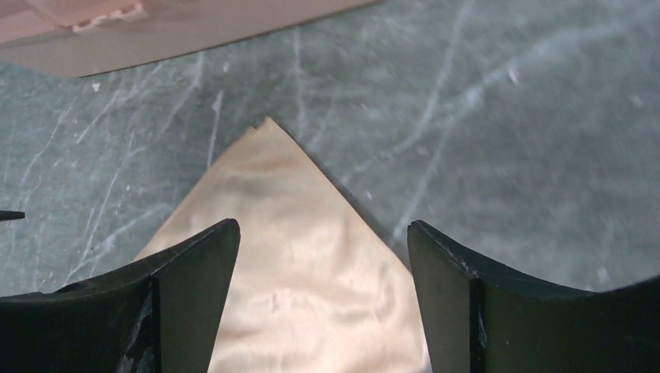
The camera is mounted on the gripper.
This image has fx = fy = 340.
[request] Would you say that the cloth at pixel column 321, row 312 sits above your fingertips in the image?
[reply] No.
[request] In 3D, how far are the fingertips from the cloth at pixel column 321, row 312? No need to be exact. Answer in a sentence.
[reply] Distance from the claw tips to the cloth at pixel column 321, row 312 is estimated at 0.15 meters.
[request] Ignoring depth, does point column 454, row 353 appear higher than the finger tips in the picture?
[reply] No.
